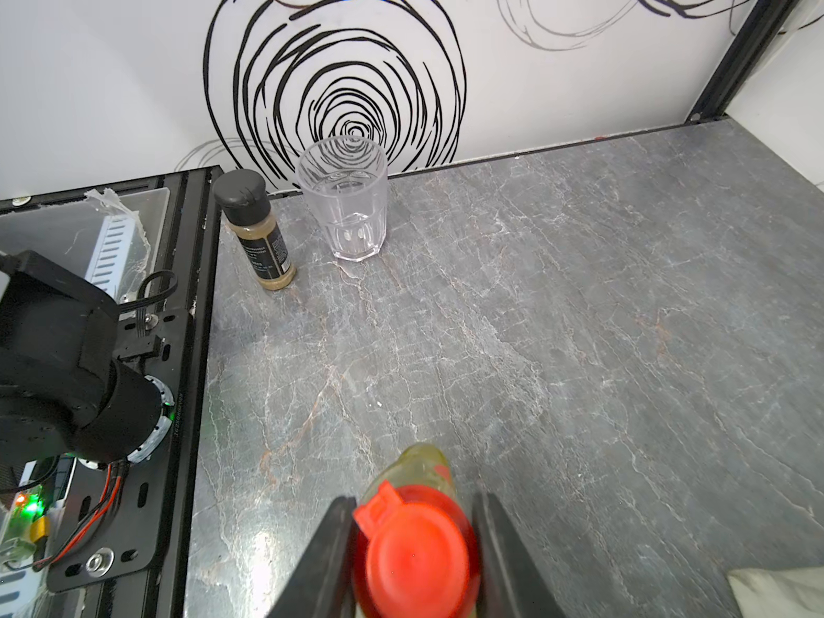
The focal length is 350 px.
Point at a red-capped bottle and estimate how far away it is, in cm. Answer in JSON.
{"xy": [417, 568], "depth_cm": 7.1}
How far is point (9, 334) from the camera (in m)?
0.17
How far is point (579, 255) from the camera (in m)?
0.38
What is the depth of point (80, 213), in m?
0.42
